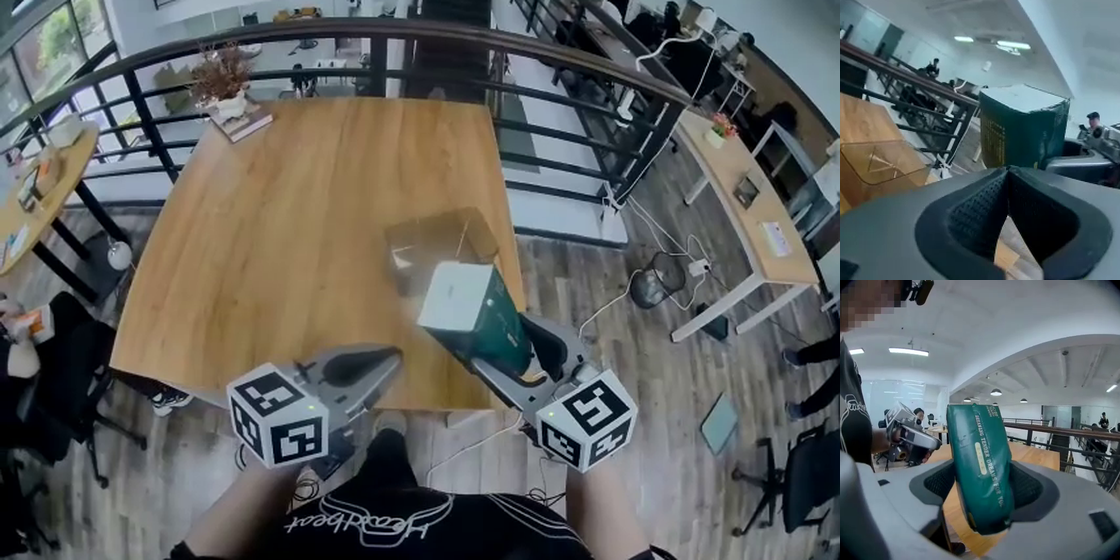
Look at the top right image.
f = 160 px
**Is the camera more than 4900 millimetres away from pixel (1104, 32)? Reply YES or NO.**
NO

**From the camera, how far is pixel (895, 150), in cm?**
53.0 centimetres

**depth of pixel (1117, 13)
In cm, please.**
180.7 centimetres

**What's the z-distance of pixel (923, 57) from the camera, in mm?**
6602 millimetres

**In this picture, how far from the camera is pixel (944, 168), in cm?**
200.8 centimetres

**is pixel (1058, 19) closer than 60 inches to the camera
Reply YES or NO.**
NO

